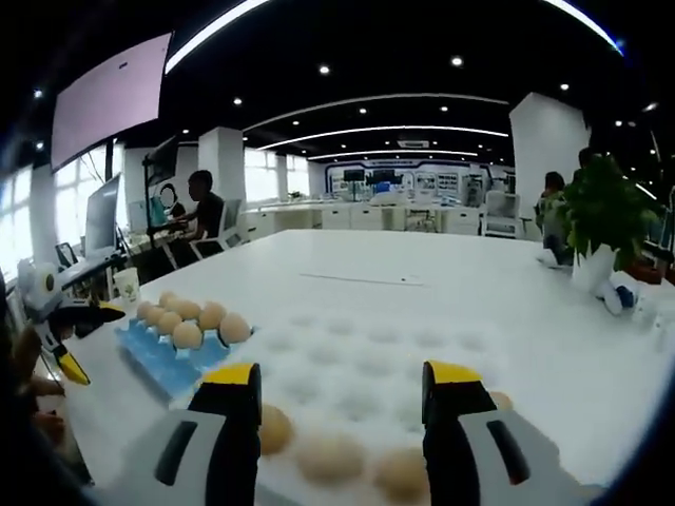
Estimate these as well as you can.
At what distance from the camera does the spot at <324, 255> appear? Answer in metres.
0.679 m
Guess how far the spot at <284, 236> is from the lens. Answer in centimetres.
102.3 cm
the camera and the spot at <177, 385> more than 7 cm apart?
yes
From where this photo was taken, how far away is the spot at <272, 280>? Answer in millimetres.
496 mm
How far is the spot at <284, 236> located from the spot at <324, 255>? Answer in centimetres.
41.9 cm
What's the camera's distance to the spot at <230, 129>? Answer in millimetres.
3613 mm
